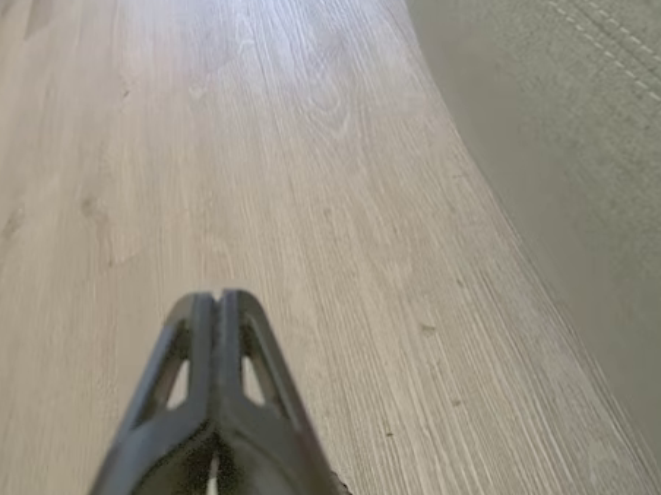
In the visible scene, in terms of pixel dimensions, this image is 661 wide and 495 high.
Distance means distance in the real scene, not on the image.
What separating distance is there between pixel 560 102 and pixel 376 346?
16.48 inches

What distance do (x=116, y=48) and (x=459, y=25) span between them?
1102 mm

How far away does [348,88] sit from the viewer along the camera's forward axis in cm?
89.0

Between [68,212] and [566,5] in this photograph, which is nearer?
[566,5]

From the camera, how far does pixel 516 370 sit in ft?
1.932

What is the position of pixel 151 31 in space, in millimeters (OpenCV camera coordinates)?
(-321, -391, 1268)

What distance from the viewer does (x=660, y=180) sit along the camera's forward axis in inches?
8.88

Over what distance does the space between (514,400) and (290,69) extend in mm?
565

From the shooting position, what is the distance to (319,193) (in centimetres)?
80.4

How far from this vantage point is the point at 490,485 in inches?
21.56

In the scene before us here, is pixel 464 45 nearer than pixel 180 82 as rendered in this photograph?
Yes

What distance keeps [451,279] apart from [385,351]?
0.278ft

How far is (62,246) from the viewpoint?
3.265ft

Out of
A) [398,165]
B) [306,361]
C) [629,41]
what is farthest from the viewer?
[398,165]

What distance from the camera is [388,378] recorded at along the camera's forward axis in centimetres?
63.3

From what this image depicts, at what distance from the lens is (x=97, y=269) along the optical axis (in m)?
0.921

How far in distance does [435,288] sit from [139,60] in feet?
2.571

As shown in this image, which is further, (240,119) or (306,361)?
(240,119)

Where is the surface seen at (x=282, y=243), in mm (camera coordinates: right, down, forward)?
(-51, -4, 787)

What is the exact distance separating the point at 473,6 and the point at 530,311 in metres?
0.346

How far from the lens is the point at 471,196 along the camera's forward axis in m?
0.703

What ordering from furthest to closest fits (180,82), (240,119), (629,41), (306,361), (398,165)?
1. (180,82)
2. (240,119)
3. (398,165)
4. (306,361)
5. (629,41)

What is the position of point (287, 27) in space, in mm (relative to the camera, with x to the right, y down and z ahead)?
(-62, -321, 1048)
